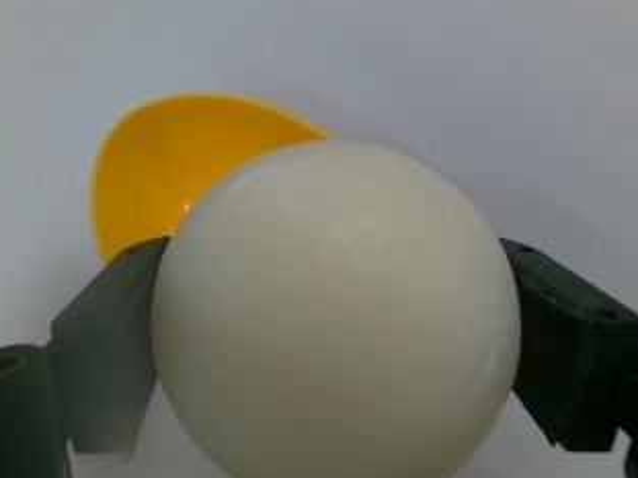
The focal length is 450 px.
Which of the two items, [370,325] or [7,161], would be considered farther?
[7,161]

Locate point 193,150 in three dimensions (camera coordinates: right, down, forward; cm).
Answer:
(-4.1, -2.9, 14.4)

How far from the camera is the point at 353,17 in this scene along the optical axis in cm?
20.7

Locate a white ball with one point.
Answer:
(333,308)

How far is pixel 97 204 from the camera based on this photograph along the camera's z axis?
12.6 centimetres

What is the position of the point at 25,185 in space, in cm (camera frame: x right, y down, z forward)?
(-13.4, -2.4, 19.3)

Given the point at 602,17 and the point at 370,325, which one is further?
the point at 602,17

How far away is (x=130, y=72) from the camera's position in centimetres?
20.5

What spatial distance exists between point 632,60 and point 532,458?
165 mm

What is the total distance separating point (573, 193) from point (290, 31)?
140mm

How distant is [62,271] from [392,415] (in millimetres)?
164

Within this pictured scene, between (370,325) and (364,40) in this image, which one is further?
(364,40)

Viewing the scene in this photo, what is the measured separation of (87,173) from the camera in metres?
0.19

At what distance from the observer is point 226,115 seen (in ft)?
0.46

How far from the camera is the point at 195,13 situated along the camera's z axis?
0.695 feet

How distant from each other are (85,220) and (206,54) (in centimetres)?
9.5

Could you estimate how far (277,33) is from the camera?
0.21 metres

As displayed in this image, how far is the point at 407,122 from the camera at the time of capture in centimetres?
19.3
